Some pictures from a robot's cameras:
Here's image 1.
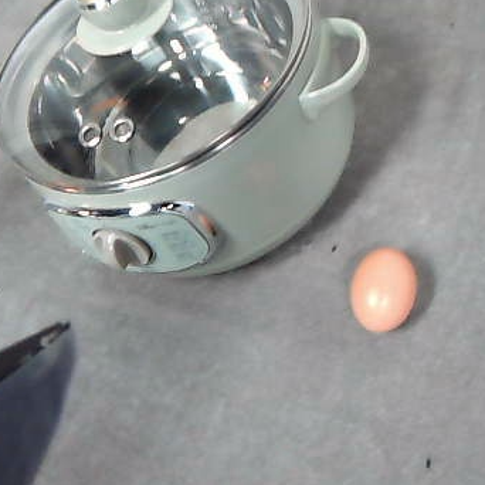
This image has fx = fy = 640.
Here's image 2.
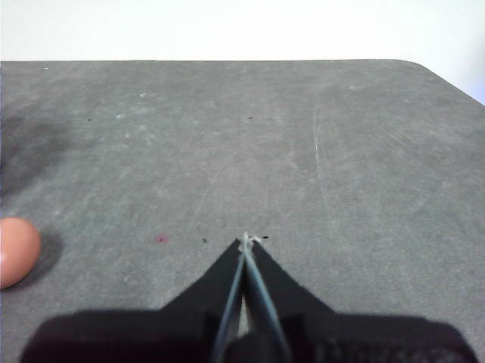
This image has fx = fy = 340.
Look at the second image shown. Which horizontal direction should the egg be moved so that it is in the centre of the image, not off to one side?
Right.

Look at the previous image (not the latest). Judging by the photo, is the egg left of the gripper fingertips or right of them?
Right.

